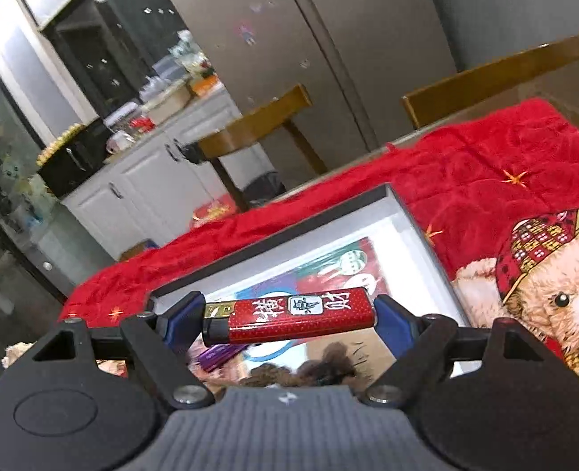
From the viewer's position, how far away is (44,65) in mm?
1600

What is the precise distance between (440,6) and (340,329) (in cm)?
148.7

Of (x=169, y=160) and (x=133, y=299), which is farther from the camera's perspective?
(x=169, y=160)

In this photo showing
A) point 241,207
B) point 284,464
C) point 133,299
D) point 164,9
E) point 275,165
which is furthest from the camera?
point 164,9

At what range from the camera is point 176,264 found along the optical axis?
0.48m

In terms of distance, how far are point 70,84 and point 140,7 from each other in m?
0.72

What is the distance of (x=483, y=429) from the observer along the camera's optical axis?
43mm

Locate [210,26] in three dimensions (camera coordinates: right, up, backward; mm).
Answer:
(-294, 770, -1035)

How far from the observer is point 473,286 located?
241 mm

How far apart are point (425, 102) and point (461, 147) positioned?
197mm

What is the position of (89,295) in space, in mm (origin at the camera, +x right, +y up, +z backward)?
(-393, -123, -564)

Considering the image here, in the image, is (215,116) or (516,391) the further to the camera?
(215,116)

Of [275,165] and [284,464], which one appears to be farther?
[275,165]

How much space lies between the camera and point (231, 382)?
10.81 inches

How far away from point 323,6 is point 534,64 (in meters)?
0.83

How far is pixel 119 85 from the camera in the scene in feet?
6.17

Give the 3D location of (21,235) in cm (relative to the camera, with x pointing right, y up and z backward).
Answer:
(-170.1, -2.3, -160.9)

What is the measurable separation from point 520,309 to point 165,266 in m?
0.47

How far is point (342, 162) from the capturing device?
4.622ft

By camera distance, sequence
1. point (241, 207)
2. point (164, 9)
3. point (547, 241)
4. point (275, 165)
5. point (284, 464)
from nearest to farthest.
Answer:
point (284, 464) < point (547, 241) < point (241, 207) < point (275, 165) < point (164, 9)

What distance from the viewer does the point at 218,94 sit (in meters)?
1.55

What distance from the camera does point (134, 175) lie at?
1757mm

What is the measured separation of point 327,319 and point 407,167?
0.30 m
